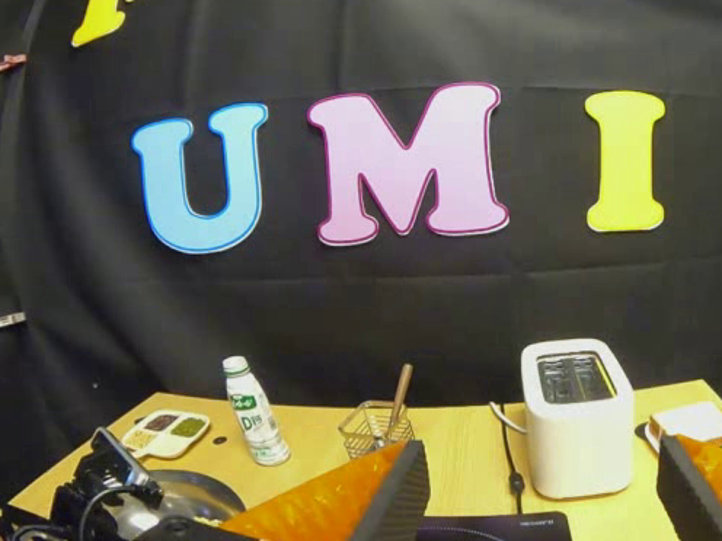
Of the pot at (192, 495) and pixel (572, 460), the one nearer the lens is pixel (572, 460).
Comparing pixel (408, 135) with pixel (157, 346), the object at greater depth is pixel (157, 346).
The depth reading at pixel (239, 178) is 943 millimetres.
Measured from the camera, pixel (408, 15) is 810 millimetres away.
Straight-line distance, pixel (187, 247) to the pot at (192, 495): 601 millimetres.
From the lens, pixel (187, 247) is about 987 millimetres away.
